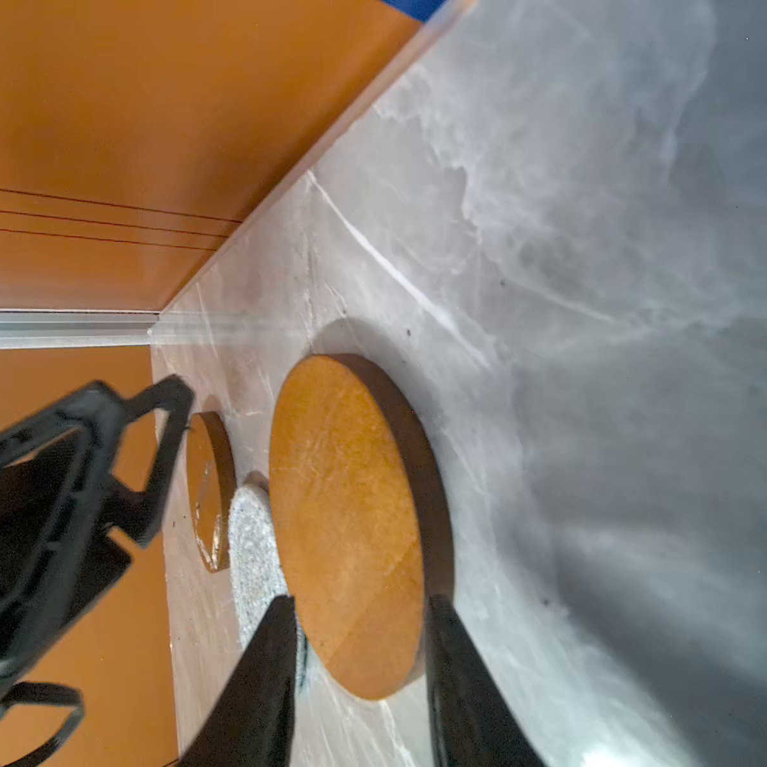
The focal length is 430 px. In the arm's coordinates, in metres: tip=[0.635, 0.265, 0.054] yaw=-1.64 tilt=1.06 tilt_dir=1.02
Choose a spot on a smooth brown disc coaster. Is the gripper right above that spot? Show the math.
Smooth brown disc coaster: at (357, 493)
Where the gripper would land: (470, 574)
Gap right in the picture ≈ -0.037 m
Gap up in the picture ≈ 0.012 m
Picture right, in the arm's axes = (cos(yaw), sin(yaw)) = (cos(-1.64), sin(-1.64)) = (-0.069, -0.998)
Picture up, in the arm's axes = (-sin(yaw), cos(yaw)) = (0.998, -0.069)
Move = gap right · picture right + gap up · picture up = -0.037 · (-0.069, -0.998) + 0.012 · (0.998, -0.069) = (0.015, 0.036) m
New position = tip + move = (0.635, 0.265) + (0.015, 0.036) = (0.650, 0.301) m
Distance to move = √(0.015² + 0.036²) = 0.039 m
Lined up (within 0.02 m)? 0.039 ≥ 0.02, so no
